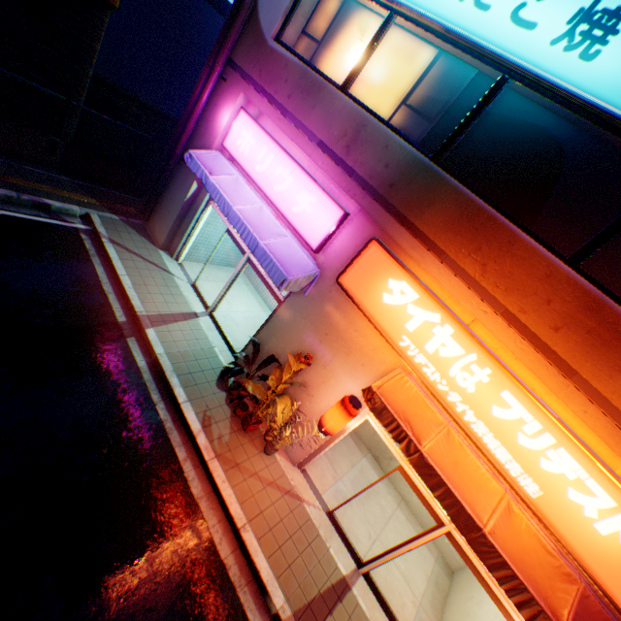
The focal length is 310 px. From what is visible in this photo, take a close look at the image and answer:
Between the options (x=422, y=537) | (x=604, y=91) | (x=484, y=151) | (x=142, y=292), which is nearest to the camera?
(x=604, y=91)

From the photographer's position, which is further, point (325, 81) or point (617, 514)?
point (325, 81)

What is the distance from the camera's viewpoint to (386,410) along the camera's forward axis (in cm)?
532

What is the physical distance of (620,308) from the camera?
13.4ft

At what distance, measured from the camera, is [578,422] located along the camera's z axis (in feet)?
15.6

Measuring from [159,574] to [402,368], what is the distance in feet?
17.1

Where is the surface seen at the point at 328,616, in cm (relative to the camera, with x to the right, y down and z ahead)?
(33, 558, 566)

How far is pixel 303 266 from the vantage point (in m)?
7.03

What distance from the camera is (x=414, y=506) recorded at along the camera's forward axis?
352 inches

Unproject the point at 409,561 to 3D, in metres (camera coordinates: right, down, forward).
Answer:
(2.47, 6.23, 7.71)

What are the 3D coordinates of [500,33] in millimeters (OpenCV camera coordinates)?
(2919, -4262, 4777)

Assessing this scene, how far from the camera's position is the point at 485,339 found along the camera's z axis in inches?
215

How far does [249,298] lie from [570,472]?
32.4 feet

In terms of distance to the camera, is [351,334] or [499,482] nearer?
[499,482]

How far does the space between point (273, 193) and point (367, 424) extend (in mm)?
7332

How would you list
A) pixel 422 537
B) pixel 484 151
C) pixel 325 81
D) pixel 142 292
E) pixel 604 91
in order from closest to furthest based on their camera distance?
pixel 604 91 → pixel 484 151 → pixel 422 537 → pixel 325 81 → pixel 142 292

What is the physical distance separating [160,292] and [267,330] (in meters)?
3.49

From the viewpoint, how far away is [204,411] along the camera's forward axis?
23.2 feet

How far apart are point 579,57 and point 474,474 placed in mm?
6307

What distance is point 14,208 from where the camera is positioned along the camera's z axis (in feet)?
26.5

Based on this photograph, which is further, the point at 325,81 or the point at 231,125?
the point at 231,125

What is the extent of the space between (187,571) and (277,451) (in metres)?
2.88

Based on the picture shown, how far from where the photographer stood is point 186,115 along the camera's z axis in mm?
8977
